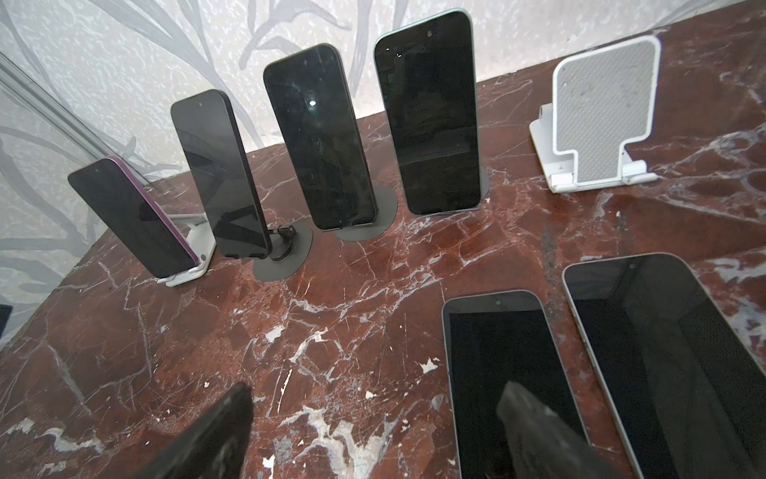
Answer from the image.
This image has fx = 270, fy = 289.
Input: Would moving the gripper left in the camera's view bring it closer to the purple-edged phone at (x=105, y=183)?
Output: yes
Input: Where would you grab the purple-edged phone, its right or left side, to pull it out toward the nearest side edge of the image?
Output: left
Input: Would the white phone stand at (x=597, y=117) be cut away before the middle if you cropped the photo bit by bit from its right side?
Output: yes
